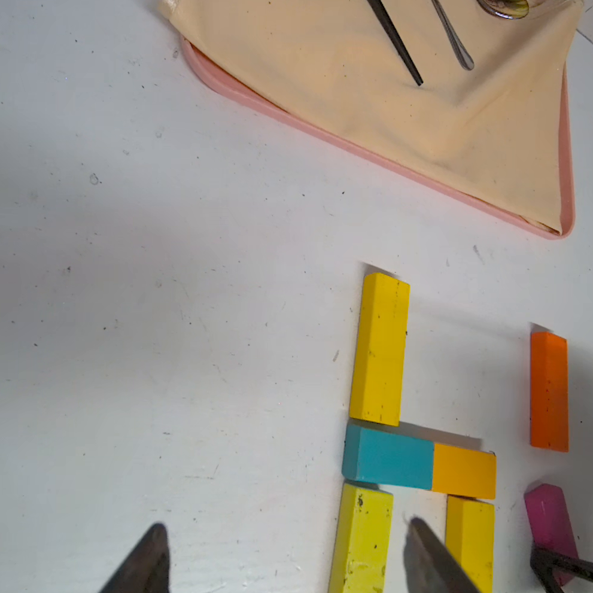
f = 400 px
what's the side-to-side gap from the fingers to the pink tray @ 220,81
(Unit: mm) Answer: 37 left
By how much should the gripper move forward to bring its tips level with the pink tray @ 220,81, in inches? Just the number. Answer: 8.3
